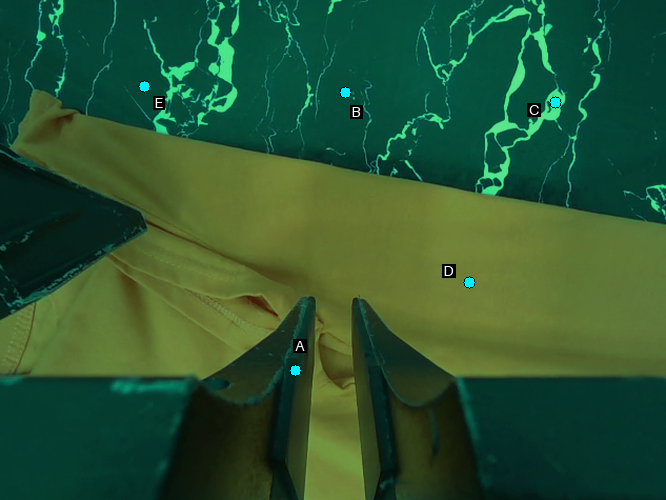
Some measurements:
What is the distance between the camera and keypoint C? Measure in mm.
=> Somewhere near 259 mm.
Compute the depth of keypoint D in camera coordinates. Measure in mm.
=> I'd say 256 mm.
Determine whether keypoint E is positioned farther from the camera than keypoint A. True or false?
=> true
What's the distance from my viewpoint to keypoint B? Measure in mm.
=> 274 mm or so.
